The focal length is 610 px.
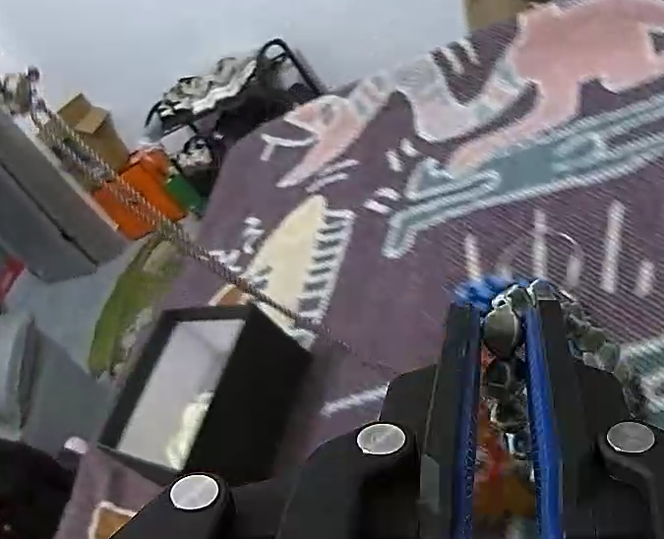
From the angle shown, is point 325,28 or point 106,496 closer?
point 106,496

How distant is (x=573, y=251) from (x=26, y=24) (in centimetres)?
264.5

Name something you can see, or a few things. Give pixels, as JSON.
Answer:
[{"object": "chain", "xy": [95, 170]}, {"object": "black jewelry box", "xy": [213, 377]}, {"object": "chunky silver bracelet", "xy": [592, 347]}]

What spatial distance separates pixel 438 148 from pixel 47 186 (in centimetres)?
272.2

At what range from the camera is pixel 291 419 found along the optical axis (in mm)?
375

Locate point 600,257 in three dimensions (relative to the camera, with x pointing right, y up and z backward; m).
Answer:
(0.144, 0.004, -0.305)

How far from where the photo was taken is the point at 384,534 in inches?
2.85

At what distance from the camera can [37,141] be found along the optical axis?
2.589 m

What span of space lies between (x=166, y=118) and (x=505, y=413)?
2.143 meters

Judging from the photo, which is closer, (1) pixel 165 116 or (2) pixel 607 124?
(2) pixel 607 124

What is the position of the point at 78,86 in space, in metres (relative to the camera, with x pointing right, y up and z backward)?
(-1.164, 0.735, -2.442)

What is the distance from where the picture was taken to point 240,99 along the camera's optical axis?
199.4 centimetres

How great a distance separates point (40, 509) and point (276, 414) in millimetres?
1054

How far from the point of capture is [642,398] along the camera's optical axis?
0.239m

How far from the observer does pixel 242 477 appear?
0.340 metres

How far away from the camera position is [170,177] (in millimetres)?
2478

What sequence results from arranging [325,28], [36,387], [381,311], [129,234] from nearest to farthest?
[381,311] < [36,387] < [325,28] < [129,234]

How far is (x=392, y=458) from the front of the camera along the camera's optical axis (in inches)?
3.14
